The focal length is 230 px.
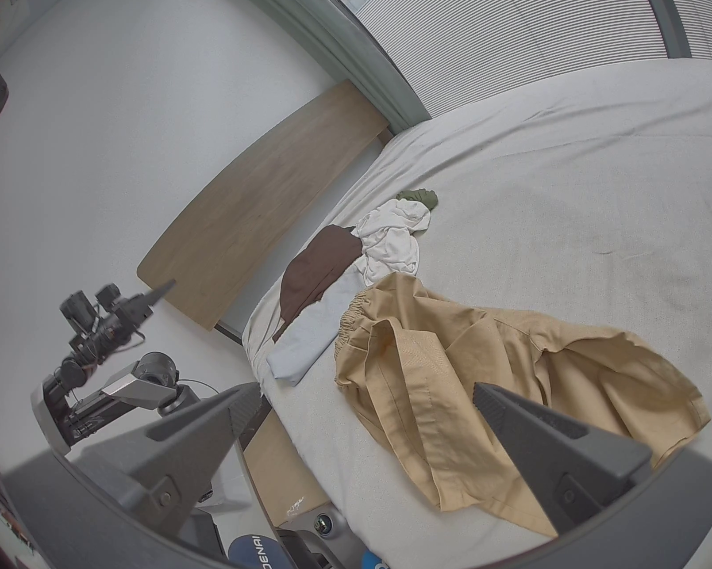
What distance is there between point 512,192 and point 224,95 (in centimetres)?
126.6

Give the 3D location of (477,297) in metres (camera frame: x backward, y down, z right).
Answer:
(-0.308, 0.021, 0.176)

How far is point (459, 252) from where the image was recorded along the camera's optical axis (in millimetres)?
383

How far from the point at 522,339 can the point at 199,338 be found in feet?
3.79

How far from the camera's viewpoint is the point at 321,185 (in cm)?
105.6

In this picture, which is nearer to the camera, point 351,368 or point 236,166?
point 351,368

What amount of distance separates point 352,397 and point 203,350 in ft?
3.05

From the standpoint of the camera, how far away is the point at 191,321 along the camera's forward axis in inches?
35.25

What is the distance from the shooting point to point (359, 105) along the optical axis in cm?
111.9

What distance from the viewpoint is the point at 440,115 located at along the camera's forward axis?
3.232 ft

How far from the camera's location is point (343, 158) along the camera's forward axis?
43.48 inches

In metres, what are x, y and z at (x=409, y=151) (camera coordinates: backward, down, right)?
(-0.883, -0.573, 0.230)

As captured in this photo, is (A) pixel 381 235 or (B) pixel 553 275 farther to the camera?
(A) pixel 381 235

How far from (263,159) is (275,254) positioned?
440mm

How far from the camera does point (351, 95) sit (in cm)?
109.0

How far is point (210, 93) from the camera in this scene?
761 mm

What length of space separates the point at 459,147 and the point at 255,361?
0.94 m

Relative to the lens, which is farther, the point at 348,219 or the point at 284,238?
the point at 284,238

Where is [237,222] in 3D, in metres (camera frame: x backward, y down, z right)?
(-0.881, -0.254, -0.500)

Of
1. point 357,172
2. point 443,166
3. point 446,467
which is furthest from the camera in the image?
point 357,172

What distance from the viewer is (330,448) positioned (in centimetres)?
31.4

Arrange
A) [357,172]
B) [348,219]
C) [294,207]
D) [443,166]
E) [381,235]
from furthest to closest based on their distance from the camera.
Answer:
[357,172] → [294,207] → [348,219] → [443,166] → [381,235]

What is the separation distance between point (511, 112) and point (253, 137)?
3.560ft
